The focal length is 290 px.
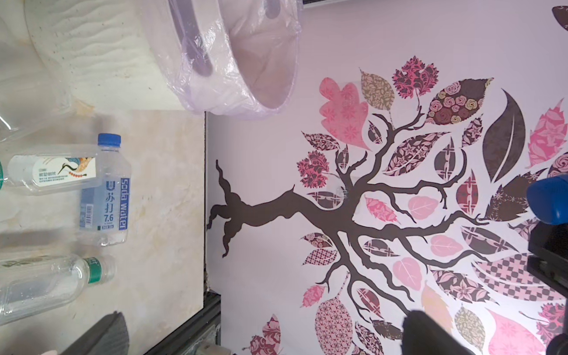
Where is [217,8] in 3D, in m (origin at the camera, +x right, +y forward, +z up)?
(-0.059, 0.248, 0.140)

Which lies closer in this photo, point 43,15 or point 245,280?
point 43,15

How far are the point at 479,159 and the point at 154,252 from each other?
2.211ft

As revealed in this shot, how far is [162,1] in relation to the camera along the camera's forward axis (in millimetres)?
263

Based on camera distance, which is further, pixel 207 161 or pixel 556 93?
pixel 207 161

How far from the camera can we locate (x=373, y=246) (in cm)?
68.3

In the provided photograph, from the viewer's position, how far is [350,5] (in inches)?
26.68

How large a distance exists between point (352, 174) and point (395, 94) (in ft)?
0.617

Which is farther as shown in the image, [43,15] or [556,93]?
[556,93]

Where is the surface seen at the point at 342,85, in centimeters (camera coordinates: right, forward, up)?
(13.5, 69.0, 20.4)

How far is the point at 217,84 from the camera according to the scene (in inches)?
11.66

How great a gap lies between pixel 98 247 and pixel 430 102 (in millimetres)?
685

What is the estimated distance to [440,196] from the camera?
636mm

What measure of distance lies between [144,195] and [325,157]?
40.9cm

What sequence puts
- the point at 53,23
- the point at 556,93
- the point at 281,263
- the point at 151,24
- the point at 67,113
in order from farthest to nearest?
1. the point at 281,263
2. the point at 556,93
3. the point at 67,113
4. the point at 53,23
5. the point at 151,24

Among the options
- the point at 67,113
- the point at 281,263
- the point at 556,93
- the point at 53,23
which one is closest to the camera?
the point at 53,23

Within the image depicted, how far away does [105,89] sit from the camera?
14.76 inches

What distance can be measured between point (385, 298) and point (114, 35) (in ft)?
2.239

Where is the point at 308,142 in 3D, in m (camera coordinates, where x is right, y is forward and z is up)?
(0.057, 0.722, 0.083)

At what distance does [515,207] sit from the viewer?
1.955 ft

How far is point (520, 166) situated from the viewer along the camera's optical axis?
590mm

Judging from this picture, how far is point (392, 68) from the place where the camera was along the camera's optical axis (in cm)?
65.5

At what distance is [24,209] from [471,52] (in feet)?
2.645
